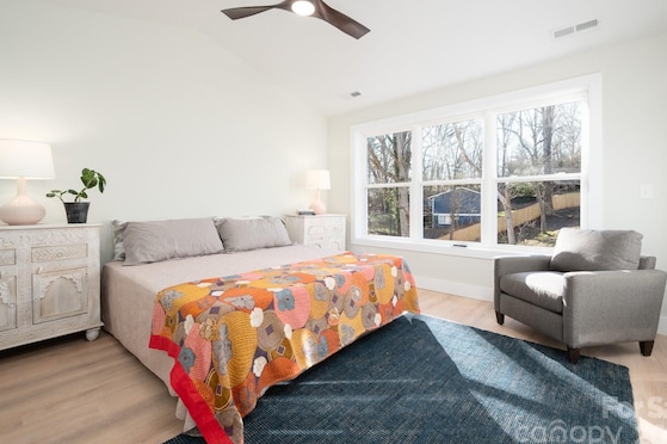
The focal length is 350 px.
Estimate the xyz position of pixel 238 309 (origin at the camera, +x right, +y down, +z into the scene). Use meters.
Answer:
(-0.47, 0.44, 1.76)

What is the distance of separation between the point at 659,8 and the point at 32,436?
181 inches

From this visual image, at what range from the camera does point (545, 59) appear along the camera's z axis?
317 centimetres

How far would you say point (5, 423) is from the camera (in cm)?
181

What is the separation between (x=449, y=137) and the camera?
4146 mm

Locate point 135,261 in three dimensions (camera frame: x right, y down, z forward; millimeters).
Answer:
(-1598, 320, 2859)

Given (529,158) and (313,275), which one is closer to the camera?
(313,275)

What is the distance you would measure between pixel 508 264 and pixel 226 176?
3143 mm

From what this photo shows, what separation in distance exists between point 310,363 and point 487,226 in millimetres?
2655

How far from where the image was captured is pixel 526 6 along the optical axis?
8.47 ft

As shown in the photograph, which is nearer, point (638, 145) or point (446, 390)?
point (446, 390)

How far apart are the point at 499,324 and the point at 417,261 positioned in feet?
4.72

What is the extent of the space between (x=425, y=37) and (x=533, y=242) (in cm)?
231

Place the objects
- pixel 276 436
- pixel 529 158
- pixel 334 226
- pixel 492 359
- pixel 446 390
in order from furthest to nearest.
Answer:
pixel 334 226 → pixel 529 158 → pixel 492 359 → pixel 446 390 → pixel 276 436

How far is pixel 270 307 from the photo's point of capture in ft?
6.26

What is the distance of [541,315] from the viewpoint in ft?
8.12

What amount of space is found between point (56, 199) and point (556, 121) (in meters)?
4.65

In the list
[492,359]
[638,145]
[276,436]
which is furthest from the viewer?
[638,145]

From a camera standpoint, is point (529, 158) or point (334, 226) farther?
point (334, 226)

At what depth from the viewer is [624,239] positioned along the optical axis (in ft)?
8.12

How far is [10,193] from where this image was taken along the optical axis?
2849 mm

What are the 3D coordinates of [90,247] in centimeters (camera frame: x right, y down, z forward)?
(-192, 20, 280)

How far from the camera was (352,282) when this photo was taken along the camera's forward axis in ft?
8.16
